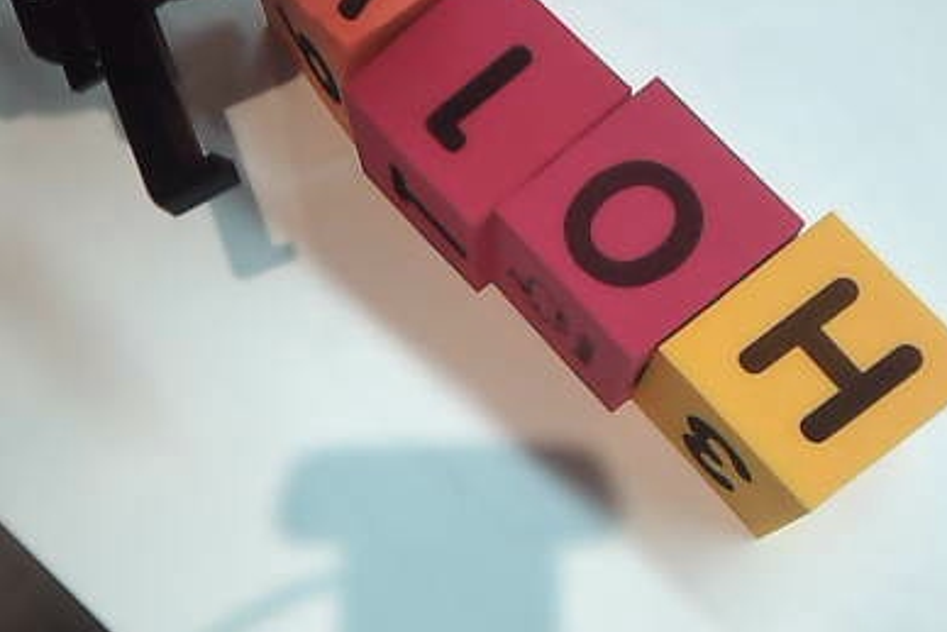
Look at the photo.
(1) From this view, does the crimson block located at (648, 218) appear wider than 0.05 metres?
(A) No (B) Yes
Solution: (B) Yes
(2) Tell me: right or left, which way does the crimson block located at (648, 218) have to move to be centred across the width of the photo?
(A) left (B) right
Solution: (A) left
